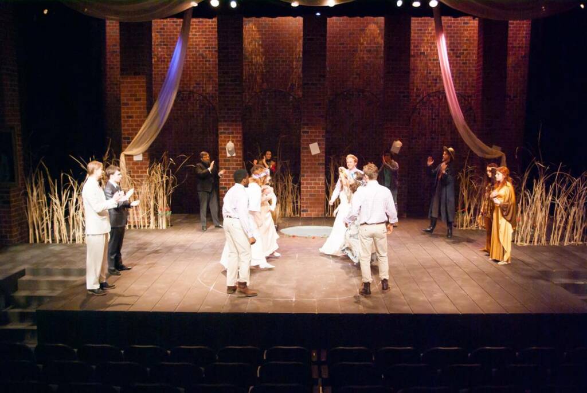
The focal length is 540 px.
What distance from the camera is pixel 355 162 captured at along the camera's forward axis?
7.51 metres

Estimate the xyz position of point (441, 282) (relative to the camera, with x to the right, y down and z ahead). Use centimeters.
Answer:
(175, 103, 637)

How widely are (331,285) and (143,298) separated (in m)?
2.13

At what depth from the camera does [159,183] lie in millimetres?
9578

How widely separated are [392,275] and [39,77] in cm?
728

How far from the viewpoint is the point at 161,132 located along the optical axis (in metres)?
12.1

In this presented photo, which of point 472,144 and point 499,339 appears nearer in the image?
point 499,339

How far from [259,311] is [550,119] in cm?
797

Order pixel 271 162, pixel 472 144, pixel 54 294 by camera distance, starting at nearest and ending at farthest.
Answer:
pixel 54 294, pixel 472 144, pixel 271 162

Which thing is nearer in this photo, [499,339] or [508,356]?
[508,356]

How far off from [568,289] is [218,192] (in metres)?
6.92

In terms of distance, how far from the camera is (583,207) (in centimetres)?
868

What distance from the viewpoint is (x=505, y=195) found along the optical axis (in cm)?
703

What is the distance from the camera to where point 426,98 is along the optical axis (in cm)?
1212

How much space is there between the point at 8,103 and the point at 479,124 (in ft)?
27.6

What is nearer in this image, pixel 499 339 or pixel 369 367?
pixel 369 367

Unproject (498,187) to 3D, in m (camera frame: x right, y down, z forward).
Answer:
(2.72, -0.13, 7.13)

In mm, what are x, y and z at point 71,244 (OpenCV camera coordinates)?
(-3412, 746, 8258)

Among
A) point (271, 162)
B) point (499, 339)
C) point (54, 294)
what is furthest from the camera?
point (271, 162)

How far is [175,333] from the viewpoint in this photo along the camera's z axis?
541 centimetres

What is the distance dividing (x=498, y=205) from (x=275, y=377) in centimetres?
462

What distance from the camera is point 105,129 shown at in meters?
12.1

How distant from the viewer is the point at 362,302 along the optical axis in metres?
5.68
